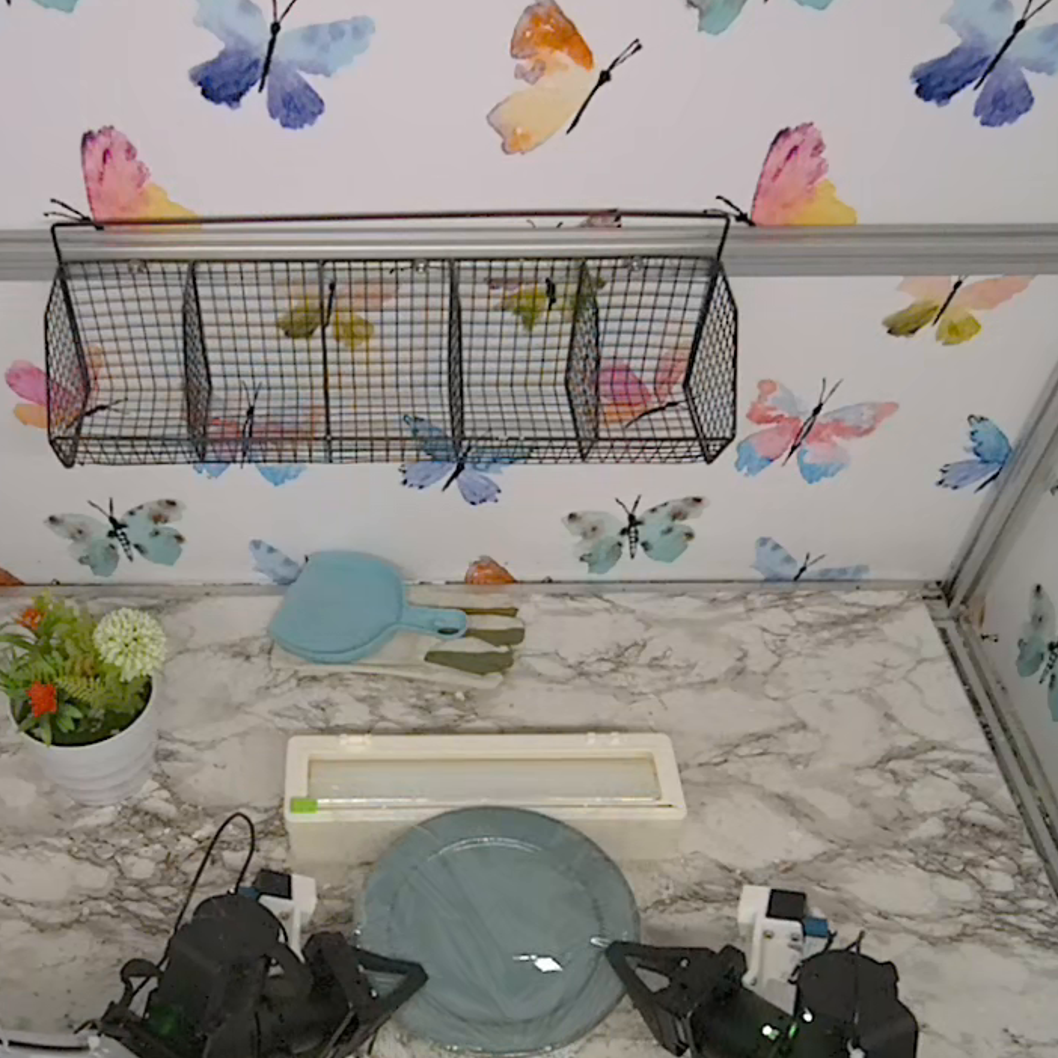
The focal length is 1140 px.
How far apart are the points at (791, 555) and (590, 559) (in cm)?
22.2
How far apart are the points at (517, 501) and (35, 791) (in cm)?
56.9
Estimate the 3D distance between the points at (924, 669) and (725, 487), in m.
0.28
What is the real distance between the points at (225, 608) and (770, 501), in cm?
58.3
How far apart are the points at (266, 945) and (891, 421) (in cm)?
82.1
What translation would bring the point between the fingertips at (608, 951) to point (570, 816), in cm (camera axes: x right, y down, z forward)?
-1.1, -9.2, 10.0
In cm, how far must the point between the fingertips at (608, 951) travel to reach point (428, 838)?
17.1
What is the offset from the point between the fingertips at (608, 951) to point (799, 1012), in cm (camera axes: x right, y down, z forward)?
8.1, 0.0, -16.7
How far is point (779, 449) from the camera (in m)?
1.14
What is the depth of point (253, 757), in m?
1.09
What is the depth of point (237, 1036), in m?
0.75
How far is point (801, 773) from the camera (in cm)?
108.3
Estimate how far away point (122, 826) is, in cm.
104.7
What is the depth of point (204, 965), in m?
0.69
